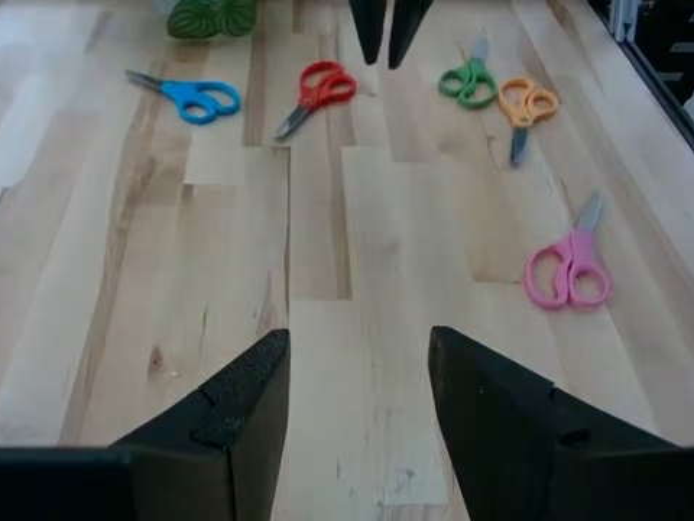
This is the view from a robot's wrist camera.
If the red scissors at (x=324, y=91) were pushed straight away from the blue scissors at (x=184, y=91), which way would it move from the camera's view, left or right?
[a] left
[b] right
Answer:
[b]
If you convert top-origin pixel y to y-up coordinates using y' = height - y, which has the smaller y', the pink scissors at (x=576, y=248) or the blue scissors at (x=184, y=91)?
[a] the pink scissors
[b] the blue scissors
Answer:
[a]
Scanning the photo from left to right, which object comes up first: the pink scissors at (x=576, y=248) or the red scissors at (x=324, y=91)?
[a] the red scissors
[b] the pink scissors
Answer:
[a]
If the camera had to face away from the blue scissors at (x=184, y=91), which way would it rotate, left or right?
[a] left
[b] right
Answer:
[b]
